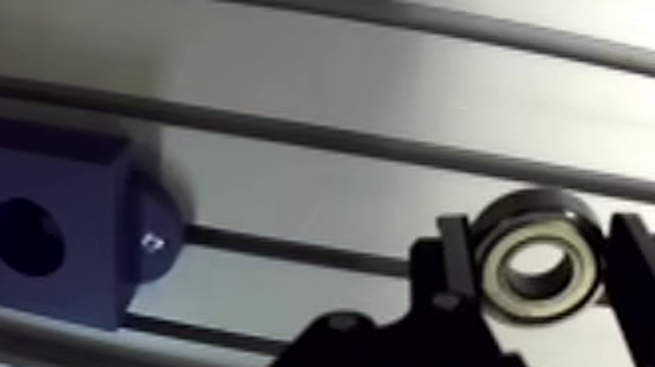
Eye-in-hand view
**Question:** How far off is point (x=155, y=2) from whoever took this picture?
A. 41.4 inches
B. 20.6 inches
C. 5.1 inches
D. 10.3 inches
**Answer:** D

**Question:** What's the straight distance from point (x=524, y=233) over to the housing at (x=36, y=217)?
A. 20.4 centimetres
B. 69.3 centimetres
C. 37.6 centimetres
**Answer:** A

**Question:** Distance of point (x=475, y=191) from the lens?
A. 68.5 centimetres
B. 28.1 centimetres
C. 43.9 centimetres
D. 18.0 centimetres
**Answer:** B

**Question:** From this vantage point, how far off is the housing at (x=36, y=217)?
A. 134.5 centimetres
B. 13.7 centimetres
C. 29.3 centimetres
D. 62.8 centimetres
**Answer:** C

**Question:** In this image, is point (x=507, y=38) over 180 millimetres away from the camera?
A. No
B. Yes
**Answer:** B

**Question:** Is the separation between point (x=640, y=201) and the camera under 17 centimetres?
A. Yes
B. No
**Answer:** B

